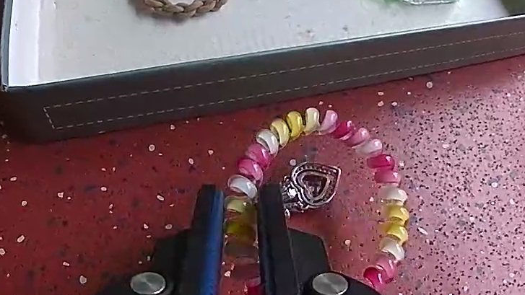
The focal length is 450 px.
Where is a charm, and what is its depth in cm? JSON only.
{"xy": [310, 187], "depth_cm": 15.8}
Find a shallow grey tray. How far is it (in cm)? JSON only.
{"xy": [85, 63], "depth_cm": 18.7}
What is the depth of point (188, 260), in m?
0.087
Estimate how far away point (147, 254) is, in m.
0.143
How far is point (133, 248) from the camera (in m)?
0.144
